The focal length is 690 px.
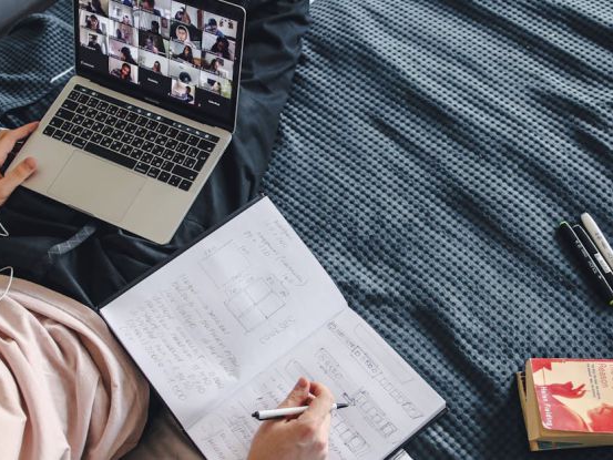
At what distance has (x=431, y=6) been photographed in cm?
128

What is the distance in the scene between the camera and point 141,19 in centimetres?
101

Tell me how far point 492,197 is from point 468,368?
0.92 feet

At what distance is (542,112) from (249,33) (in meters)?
0.51

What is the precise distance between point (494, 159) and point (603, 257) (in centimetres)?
23

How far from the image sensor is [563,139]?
1123mm

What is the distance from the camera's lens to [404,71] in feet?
3.90

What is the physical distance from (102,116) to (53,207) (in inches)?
6.4

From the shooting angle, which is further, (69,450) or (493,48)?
(493,48)

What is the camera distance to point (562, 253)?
103cm

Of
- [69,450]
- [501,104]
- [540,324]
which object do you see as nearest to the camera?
[69,450]

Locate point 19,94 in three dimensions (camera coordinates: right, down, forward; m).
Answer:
(-0.49, -0.23, 1.18)

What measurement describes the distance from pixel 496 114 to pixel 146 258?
2.02ft

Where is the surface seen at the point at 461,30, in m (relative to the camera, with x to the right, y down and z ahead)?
(0.28, -0.36, 1.24)

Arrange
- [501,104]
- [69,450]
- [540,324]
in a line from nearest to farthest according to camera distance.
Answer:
[69,450] < [540,324] < [501,104]

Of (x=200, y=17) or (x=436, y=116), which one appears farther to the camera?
(x=436, y=116)

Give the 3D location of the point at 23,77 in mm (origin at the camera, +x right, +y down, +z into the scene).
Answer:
(-487, -263, 1183)

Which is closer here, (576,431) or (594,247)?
(576,431)

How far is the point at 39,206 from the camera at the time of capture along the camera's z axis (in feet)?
3.37

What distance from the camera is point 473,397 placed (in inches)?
37.0

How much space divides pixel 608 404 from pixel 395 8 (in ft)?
2.56

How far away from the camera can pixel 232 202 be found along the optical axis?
1067 mm

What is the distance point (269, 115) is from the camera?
114cm
